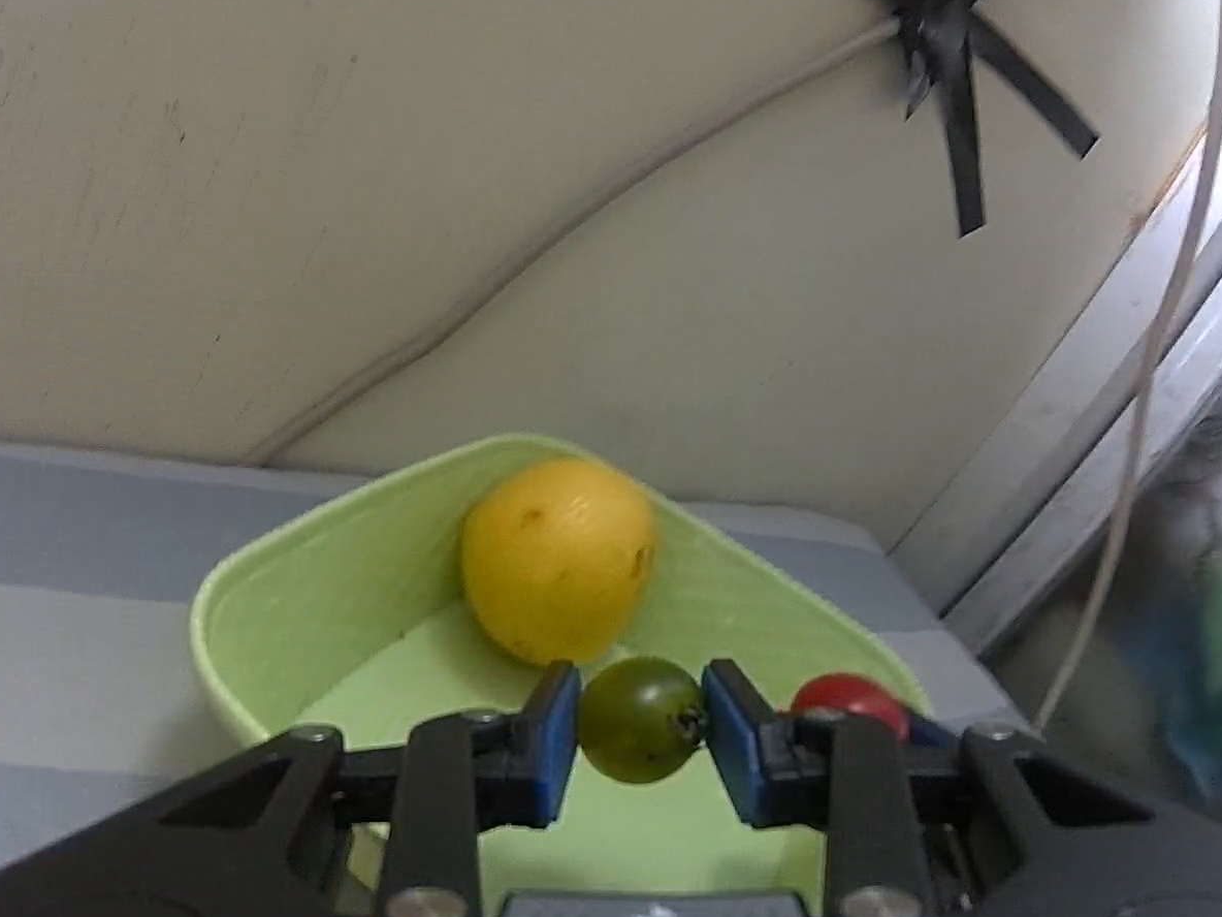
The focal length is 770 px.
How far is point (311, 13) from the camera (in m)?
0.167
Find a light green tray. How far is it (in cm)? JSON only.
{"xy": [261, 617], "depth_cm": 16.2}
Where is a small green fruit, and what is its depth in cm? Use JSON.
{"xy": [639, 717], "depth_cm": 13.7}
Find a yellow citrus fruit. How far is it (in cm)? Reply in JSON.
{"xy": [557, 558], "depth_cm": 20.9}
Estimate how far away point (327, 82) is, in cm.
18.4
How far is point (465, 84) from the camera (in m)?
0.203
